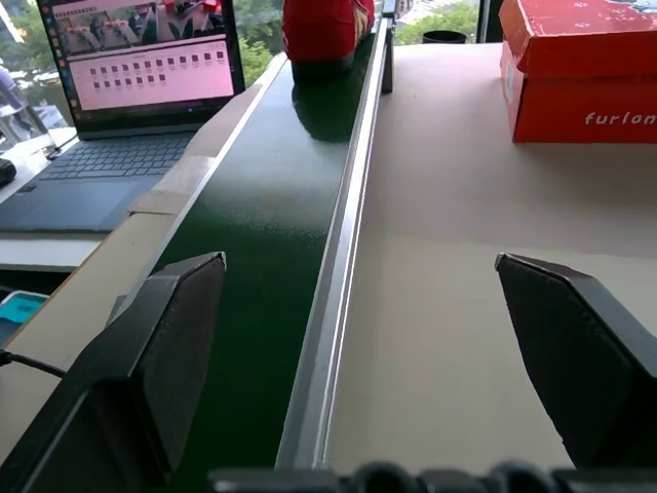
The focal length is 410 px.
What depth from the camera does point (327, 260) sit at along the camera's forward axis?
17.3 cm

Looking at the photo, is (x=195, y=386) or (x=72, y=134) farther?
(x=72, y=134)

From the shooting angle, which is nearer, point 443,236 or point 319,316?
point 319,316

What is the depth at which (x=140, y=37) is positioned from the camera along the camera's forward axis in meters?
0.644

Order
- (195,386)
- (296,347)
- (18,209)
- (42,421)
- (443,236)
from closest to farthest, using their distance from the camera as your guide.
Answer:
(42,421) < (195,386) < (296,347) < (443,236) < (18,209)

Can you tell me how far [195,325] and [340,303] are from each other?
79 millimetres

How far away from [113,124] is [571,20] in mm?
715

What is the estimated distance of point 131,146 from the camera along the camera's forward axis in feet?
2.312

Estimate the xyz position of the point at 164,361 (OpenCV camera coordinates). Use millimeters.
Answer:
(-27, 19, 67)

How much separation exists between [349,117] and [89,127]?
0.663 m

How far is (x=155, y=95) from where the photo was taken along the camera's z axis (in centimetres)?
68.6

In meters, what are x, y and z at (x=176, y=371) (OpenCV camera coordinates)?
(-0.027, 0.022, 0.071)

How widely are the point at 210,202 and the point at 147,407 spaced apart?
0.574 ft

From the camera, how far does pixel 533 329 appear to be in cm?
8.8

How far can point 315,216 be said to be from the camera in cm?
19.9

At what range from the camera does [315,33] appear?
1.052ft

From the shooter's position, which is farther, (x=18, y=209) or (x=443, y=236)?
(x=18, y=209)

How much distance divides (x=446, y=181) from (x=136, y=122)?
2.001 feet

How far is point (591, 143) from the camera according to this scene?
1.118 feet

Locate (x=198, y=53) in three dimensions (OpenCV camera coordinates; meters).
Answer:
(-0.209, -0.306, 0.638)

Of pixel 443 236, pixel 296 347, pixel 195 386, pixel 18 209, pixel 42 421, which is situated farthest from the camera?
pixel 18 209

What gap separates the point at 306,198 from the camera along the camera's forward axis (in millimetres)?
212

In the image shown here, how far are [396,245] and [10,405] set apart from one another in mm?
248
